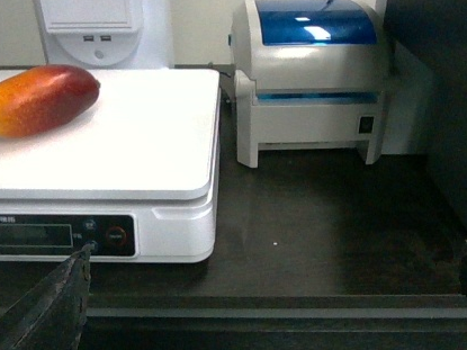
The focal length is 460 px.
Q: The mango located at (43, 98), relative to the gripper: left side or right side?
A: That's left.
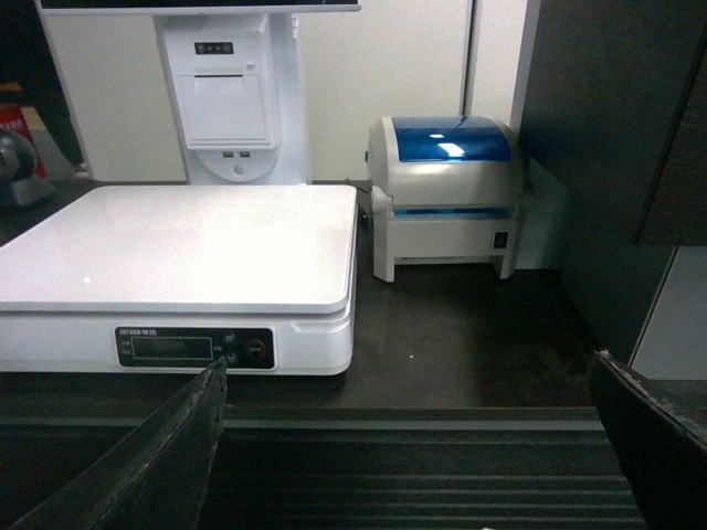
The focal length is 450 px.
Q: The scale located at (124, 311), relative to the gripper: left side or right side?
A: That's left.
